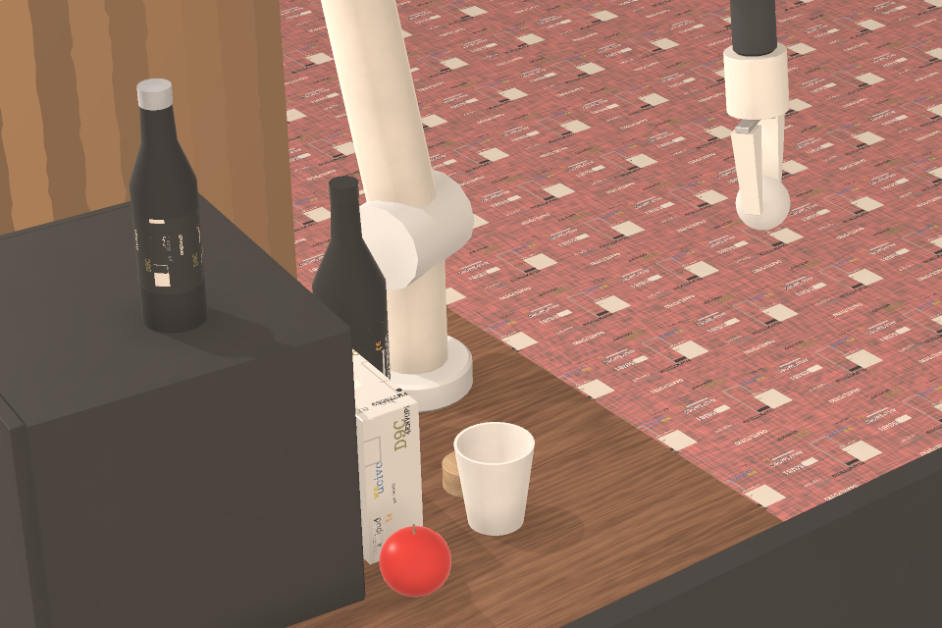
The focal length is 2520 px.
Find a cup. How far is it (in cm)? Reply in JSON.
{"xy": [495, 475], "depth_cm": 246.5}
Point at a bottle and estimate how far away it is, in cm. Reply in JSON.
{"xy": [166, 219], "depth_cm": 222.6}
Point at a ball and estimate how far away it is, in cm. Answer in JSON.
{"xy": [770, 206], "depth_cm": 237.8}
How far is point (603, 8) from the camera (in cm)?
536.9
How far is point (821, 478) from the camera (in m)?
3.75
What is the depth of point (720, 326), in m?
4.16
